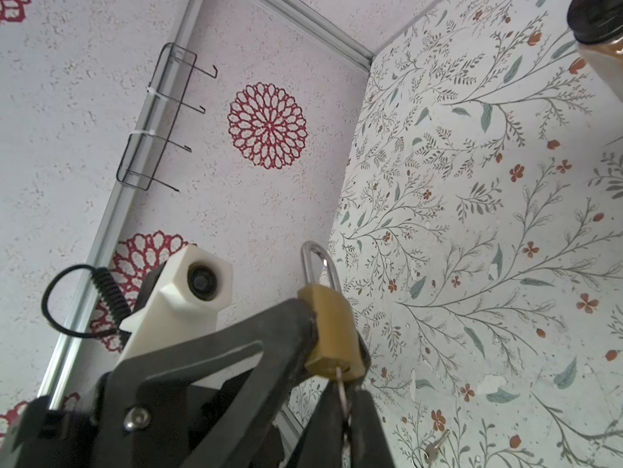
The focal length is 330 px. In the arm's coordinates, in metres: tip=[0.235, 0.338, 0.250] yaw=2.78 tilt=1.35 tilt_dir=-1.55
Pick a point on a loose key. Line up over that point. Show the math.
Loose key: at (429, 450)
Spot straight below the gripper: (344, 409)
Error right in the picture ~ -0.204 m (as if seen from straight overhead; perspective puts the point's pixel right of the landing spot)
Error up in the picture ~ 0.014 m (as if seen from straight overhead; perspective puts the point's pixel below the landing spot)
Picture right, in the arm's axes = (cos(yaw), sin(yaw)) = (cos(2.78), sin(2.78)) = (-0.935, 0.354)
Picture up, in the arm's axes = (-sin(yaw), cos(yaw)) = (-0.354, -0.935)
Move = error right * picture right + error up * picture up = -0.204 * (-0.935, 0.354) + 0.014 * (-0.354, -0.935) = (0.186, -0.085) m
New position = tip + move = (0.235, 0.338) + (0.186, -0.085) = (0.421, 0.253) m
Length of the move = sqrt(0.186**2 + (-0.085)**2) = 0.205 m
Lined up to begin with (within 0.02 m)? 0.205 >= 0.02, so no
